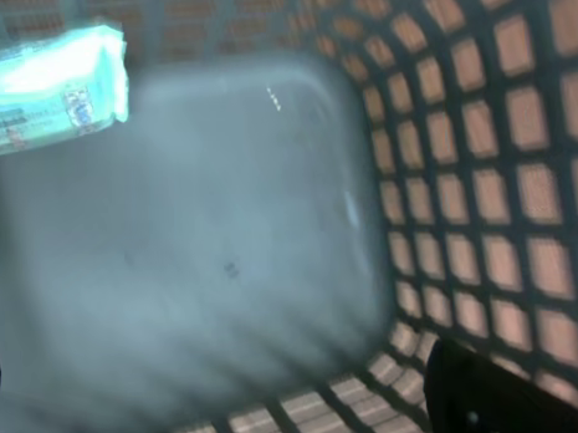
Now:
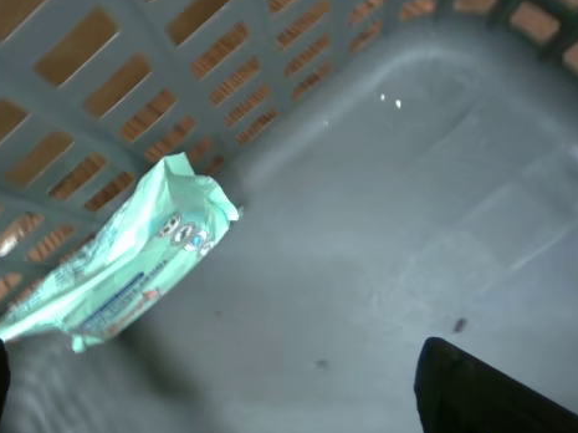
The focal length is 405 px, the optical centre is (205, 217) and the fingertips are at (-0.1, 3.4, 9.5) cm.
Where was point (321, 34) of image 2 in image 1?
[262, 17]
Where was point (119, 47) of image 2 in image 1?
out of view
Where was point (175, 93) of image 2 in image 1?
out of view
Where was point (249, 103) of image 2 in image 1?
[186, 31]
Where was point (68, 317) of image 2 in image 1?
out of view
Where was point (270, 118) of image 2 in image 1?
[187, 54]
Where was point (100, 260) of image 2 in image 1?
out of view
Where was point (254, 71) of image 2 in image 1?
[209, 9]
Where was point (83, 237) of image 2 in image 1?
out of view
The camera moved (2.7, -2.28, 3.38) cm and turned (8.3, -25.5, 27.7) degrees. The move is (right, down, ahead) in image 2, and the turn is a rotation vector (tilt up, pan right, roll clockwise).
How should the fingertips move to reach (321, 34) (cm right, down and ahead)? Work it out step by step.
In image 1: (262, 17)
Lens distortion: small
With the camera's turn undone = (262, 17) rotated by (-8.3, 25.5, -27.7) degrees = (354, 18)
Parallax in x = 354 - 321 = 33 px
Pixels from centre = 354 - 205 = 149 px
Depth = (focal length * move right - pixels from centre * move ahead) / parallax = (405 * 2.7 - 149 * 3.38) / 33 = (1093.5 - 503.62) / 33 = 589.88 / 33 = 17.9 cm
Right of the camera = (x - centre x) * depth / focal length = (321 - 205) * 17.9 / 405 = 5.1 cm
Down from the camera = (y - centre y) * depth / focal length = (34 - 217) * 17.9 / 405 = -8.1 cm
Offset = (right, down, depth) - fingertips = (5.1, -8.1, 17.9) - (-0.1, 3.4, 9.5) = (5.2, -11.5, 8.4) cm
Is that point where the fingertips would close? no
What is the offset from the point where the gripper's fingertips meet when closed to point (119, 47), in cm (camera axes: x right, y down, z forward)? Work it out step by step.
In image 1: out of view, so can't triangulate
Estimated depth: about 11.9 cm
Right of the camera = (x - centre x) * depth / focal length = (119 - 205) * 11.9 / 405 = -2.5 cm
Down from the camera = (y - centre y) * depth / focal length = (47 - 217) * 11.9 / 405 = -5.0 cm
Offset = (right, down, depth) - fingertips = (-2.5, -5.0, 11.9) - (-0.1, 3.4, 9.5) = (-2.4, -8.4, 2.4) cm
Is that point where the fingertips would close? no
